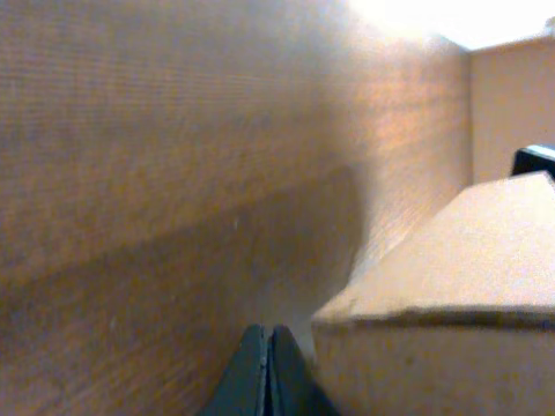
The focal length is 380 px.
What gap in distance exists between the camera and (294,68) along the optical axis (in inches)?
8.58

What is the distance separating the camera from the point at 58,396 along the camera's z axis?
0.109m

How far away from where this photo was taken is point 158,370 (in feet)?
0.457

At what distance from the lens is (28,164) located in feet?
0.338

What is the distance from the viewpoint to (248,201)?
18.4 cm

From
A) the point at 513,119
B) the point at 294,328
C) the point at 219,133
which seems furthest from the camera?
the point at 513,119

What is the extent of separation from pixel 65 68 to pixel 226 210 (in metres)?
0.084

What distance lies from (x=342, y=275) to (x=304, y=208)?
7.4 centimetres

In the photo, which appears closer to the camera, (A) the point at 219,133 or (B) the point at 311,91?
(A) the point at 219,133

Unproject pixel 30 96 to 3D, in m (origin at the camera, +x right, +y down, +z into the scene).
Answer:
(-0.069, -0.031, 0.104)

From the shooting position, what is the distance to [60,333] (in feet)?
0.361

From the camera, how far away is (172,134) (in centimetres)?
14.5

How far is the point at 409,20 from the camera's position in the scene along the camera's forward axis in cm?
41.8

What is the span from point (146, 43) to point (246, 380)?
121 millimetres

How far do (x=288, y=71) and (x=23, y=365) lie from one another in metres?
0.181

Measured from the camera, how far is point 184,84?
5.90 inches

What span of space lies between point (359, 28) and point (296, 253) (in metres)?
0.194

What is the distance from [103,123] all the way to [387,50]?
1.021 ft

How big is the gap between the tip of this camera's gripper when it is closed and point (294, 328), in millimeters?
129

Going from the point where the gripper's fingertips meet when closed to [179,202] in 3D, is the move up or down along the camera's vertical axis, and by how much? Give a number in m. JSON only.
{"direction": "up", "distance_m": 0.036}

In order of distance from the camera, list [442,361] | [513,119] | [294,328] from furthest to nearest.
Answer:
[513,119] > [294,328] > [442,361]

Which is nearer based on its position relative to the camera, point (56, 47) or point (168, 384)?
point (56, 47)

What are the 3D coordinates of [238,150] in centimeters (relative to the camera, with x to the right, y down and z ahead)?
(-1.8, -2.7, 17.8)

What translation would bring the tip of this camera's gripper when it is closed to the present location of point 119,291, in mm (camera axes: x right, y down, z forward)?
(-52, -6, 31)

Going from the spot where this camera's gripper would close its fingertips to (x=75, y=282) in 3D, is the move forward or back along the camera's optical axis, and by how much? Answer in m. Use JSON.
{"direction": "forward", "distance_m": 0.019}

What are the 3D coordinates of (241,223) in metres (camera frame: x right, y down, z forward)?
(-0.017, 0.007, 0.179)
